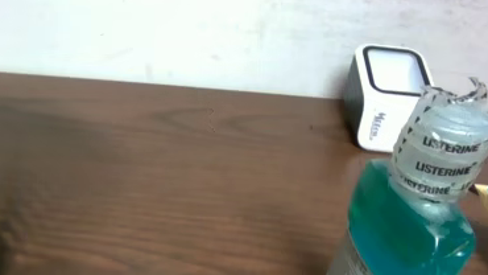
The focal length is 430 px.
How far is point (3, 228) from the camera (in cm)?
34.2
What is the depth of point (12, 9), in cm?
52.9
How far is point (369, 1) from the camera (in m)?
0.53
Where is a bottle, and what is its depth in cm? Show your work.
Position in the image: (405, 249)
Endpoints: (349, 217), (460, 268)
Span in pixels = sqrt((460 - 349)^2 + (268 - 217)^2) = 122 px
True span: about 5.5 cm
Distance from the camera = focal length * true span / span in pixels = 430 * 5.5 / 122 = 19.4 cm
